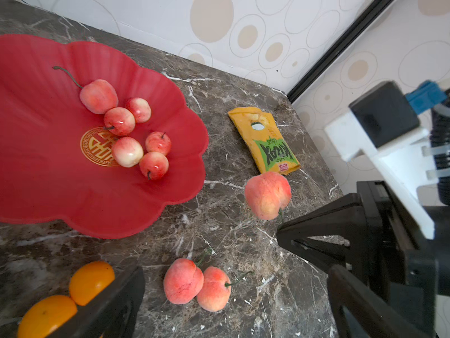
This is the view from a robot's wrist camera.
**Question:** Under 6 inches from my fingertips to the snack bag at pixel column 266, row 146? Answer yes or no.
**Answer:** No

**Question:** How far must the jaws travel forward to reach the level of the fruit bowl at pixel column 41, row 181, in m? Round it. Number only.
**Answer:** 0.10

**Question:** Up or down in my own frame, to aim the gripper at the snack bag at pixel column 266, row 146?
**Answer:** down

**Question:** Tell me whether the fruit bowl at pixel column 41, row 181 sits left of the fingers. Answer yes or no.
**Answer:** Yes

